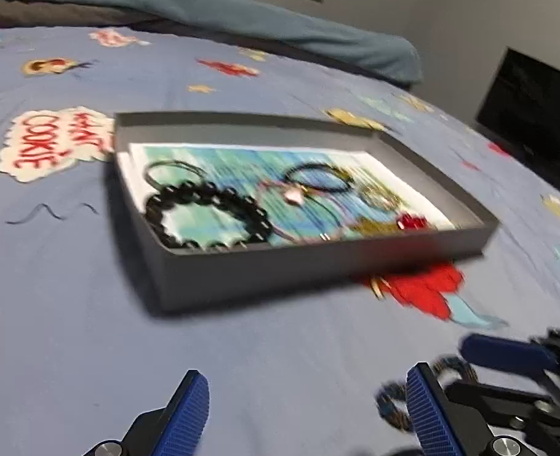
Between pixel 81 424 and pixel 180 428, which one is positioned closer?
pixel 180 428

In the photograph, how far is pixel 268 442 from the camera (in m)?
0.126

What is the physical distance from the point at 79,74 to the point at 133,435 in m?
0.534

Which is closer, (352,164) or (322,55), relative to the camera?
(352,164)

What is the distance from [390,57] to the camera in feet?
3.938

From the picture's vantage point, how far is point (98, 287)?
0.554 ft

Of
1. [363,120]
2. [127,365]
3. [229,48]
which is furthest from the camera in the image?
[229,48]

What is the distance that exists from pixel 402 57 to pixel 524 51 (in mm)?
944

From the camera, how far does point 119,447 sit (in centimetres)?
7.2

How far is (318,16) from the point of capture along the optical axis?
2169 mm

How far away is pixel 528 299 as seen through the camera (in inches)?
10.53

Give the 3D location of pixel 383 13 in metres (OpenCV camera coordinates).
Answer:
(0.660, -1.497, 2.240)

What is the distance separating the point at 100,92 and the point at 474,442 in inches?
19.10

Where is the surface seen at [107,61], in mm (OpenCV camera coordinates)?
(-289, -283, 545)

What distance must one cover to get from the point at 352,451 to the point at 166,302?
4.10 inches

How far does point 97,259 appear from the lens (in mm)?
184

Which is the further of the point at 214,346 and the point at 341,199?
the point at 341,199

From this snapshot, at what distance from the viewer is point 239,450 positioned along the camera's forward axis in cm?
12.0

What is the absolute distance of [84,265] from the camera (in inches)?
6.97

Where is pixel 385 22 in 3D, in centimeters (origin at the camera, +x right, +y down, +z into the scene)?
(68.6, -144.8, 228.6)

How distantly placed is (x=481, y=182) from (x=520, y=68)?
4.566ft

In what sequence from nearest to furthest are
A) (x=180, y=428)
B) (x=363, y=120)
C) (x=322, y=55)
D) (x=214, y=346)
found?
1. (x=180, y=428)
2. (x=214, y=346)
3. (x=363, y=120)
4. (x=322, y=55)

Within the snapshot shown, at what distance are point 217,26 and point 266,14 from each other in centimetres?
16.9
